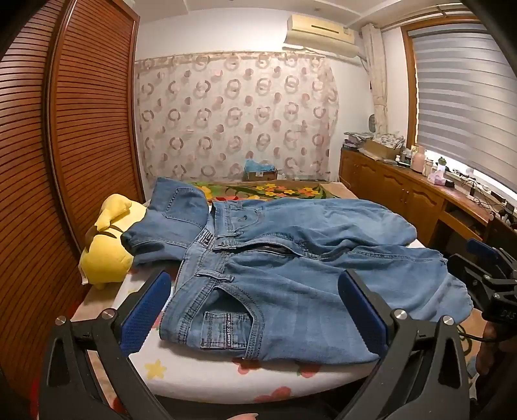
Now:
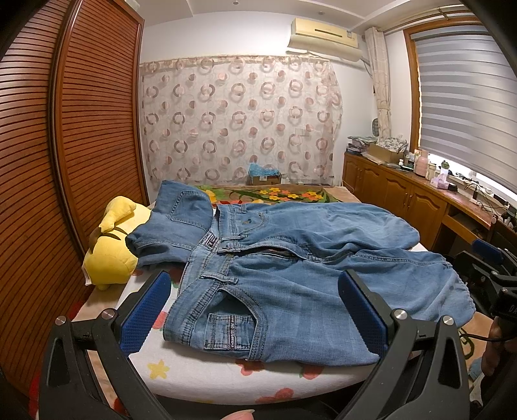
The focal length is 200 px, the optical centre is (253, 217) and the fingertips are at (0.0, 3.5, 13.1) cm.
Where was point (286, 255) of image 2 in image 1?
[283, 252]
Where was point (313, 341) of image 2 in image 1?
[311, 340]
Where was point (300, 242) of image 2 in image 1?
[297, 239]
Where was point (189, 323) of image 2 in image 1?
[185, 322]
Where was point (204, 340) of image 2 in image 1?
[200, 338]
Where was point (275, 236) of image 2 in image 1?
[271, 233]
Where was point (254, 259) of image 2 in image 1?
[250, 256]
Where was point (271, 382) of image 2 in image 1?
[268, 381]
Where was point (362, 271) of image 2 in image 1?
[359, 267]
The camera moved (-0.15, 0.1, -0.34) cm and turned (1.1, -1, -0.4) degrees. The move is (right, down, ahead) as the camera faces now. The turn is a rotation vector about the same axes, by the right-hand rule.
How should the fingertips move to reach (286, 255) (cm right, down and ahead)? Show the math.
In image 1: (283, 252)
Lens distortion: small
With the camera's turn undone = (283, 252) rotated by (-1.1, 1, 0.4) degrees = (286, 256)
Shift in y = 256 - 255 = 1 px, too small to triangulate
Depth: about 32.4 cm
Right of the camera: about 5.5 cm
Down from the camera: about 6.3 cm
Offset = (right, down, depth) - fingertips = (5.5, 6.3, 32.4) - (0.0, 3.5, 13.1) = (5.5, 2.8, 19.3) cm
Between the fingers? no
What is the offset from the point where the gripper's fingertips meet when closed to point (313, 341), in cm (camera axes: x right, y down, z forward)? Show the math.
In image 1: (311, 340)
Lens distortion: too large to triangulate
Depth: about 18.7 cm
Right of the camera: about 6.8 cm
Down from the camera: about 14.1 cm
Offset = (right, down, depth) - fingertips = (6.8, 14.1, 18.7) - (0.0, 3.5, 13.1) = (6.8, 10.6, 5.6) cm
Between the fingers? no
